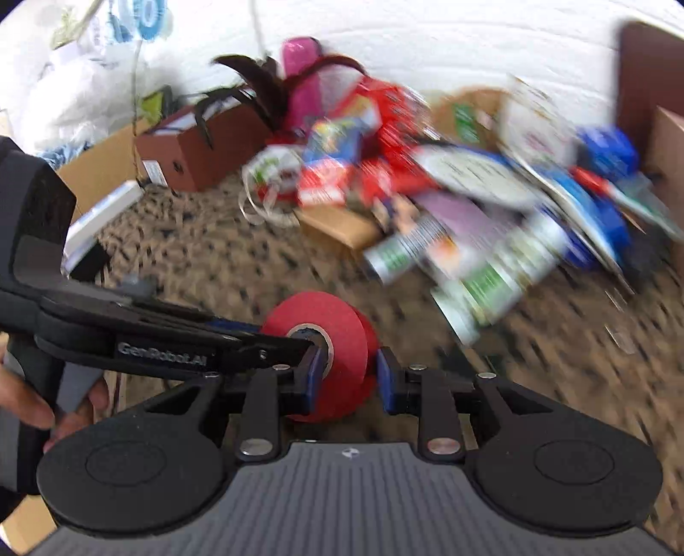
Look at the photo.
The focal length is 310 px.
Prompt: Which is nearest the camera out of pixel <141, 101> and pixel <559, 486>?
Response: Pixel <559, 486>

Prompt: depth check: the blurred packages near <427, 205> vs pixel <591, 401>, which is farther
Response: The blurred packages near <427, 205>

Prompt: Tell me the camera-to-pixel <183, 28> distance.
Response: Approx. 568 mm

